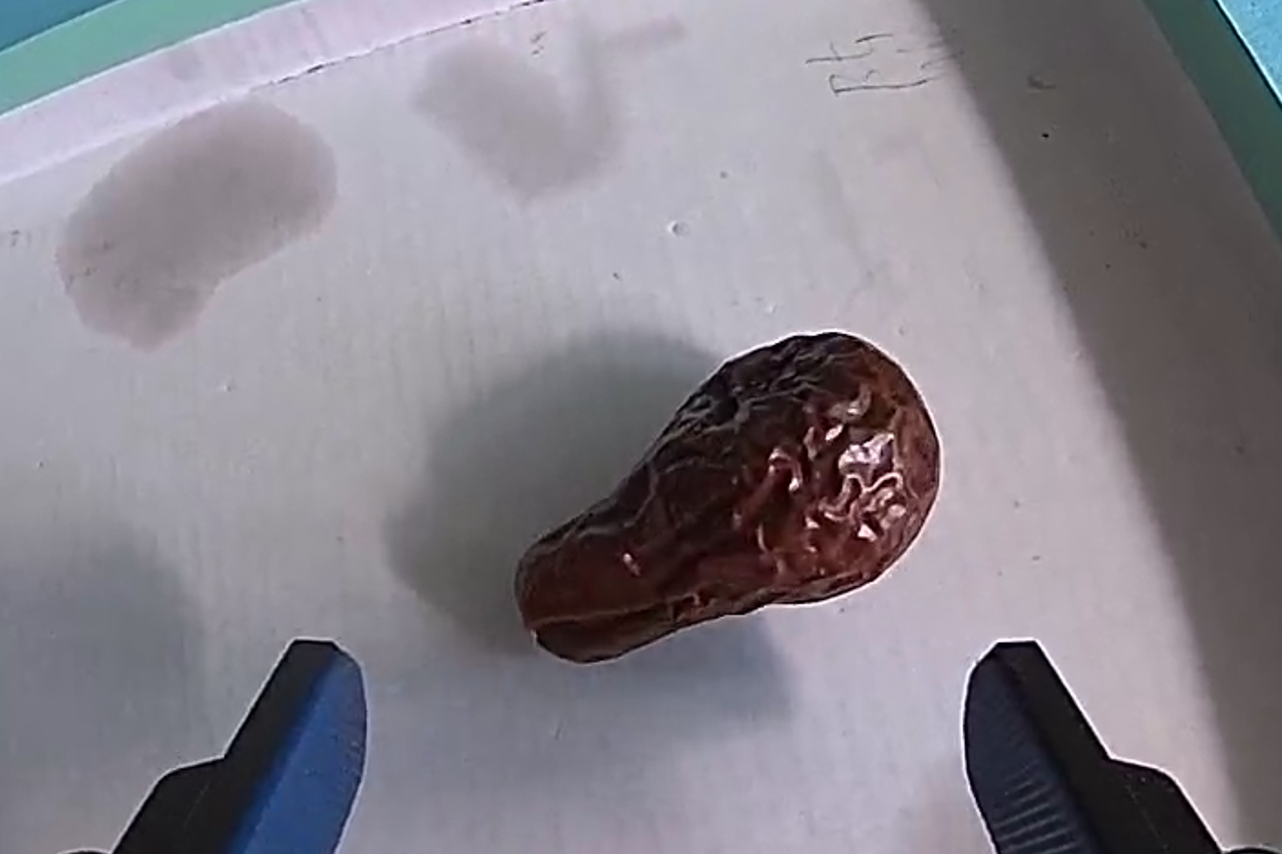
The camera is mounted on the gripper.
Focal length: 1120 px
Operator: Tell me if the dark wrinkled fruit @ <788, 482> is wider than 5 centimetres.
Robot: No
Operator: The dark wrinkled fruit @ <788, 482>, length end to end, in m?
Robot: 0.055 metres
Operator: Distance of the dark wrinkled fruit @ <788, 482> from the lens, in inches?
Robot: 5.1 inches
